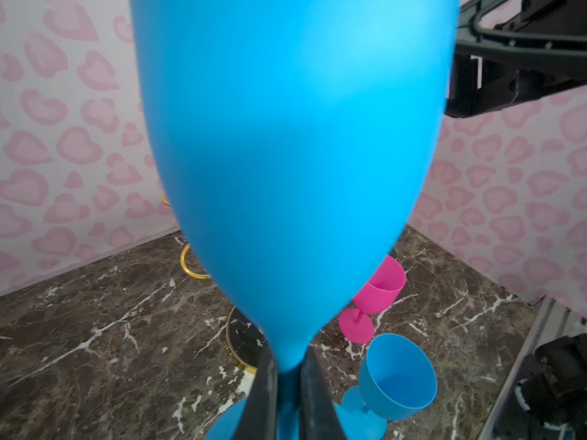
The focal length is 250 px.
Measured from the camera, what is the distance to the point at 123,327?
0.473 m

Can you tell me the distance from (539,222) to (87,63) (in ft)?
3.385

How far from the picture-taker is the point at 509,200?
0.656m

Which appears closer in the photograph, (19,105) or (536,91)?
(536,91)

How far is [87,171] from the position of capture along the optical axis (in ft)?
1.679

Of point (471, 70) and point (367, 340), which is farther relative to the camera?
point (367, 340)

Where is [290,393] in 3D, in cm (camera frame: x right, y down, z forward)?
(-0.1, 5.3, 8.1)

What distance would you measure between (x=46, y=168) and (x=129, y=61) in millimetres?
255

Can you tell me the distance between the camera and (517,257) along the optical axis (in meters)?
0.677

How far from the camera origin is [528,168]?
2.004ft

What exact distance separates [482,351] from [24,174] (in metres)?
0.961

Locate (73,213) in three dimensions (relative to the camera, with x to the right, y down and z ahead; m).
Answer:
(-0.487, -0.013, 0.531)

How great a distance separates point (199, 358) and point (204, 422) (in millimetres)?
95

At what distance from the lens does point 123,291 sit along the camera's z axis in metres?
0.527

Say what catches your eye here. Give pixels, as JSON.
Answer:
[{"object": "tall blue plastic wine glass", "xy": [294, 171]}]

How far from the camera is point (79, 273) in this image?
548 millimetres

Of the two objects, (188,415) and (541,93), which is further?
(188,415)

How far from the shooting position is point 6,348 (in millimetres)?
422
